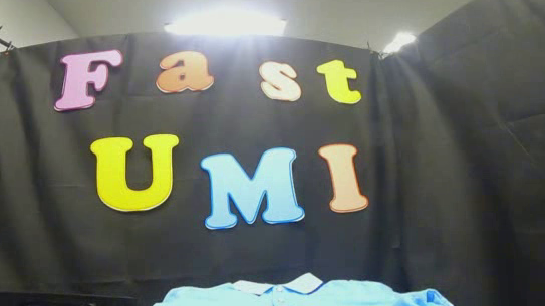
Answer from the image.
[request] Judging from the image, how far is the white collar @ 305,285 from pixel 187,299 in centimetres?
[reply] 20.9 cm
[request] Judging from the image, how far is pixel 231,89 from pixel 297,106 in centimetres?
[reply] 28.0 cm
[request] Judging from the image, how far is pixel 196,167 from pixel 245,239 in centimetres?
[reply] 35.6 cm
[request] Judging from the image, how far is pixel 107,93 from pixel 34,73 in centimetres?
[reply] 38.2 cm
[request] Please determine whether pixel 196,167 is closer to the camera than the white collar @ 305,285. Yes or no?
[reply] no
